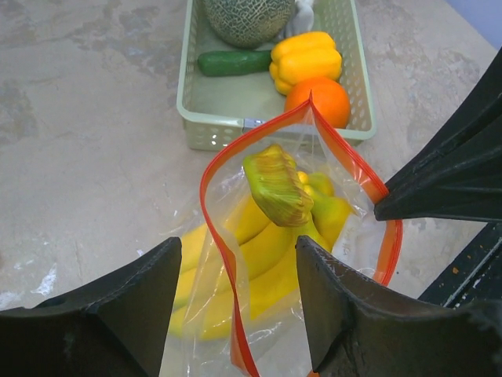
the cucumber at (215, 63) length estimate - 3.8 inches
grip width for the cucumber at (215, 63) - 1.1 inches
